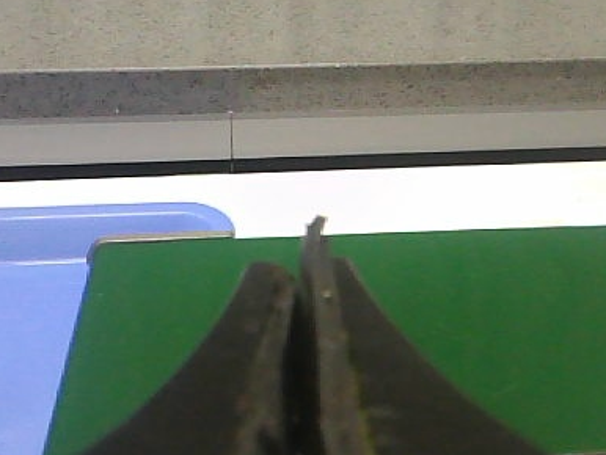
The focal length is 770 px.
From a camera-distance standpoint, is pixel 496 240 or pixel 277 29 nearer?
pixel 496 240

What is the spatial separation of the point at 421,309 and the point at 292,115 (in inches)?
9.61

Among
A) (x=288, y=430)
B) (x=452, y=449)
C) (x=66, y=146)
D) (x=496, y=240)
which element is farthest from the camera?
(x=66, y=146)

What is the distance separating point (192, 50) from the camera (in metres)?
0.578

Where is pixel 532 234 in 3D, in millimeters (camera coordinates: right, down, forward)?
(129, 4, 438)

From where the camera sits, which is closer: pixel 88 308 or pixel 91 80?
pixel 88 308

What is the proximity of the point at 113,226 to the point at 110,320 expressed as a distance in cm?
14.4

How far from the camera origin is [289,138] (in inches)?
23.79

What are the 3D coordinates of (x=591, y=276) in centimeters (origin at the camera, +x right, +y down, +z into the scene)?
(14.9, 2.5, 40.9)

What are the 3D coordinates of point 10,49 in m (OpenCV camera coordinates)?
(-0.222, -0.135, 0.574)

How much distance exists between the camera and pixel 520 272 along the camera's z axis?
41.3cm

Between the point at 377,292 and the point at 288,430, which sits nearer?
the point at 288,430

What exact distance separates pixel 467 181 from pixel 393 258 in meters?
0.210

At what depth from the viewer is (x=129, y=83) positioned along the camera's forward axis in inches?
21.91

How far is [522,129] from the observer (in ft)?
2.015

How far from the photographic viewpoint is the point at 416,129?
1.991 ft

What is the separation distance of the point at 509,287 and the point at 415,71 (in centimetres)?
22.1

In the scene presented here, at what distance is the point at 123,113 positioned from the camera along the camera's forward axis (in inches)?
22.54

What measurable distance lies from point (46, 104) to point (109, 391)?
0.939 ft

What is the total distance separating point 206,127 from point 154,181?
6.0 cm

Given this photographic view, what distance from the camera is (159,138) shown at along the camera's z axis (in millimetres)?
595

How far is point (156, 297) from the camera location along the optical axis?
39.7 centimetres

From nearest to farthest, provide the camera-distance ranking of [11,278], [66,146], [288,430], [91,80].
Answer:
[288,430], [11,278], [91,80], [66,146]
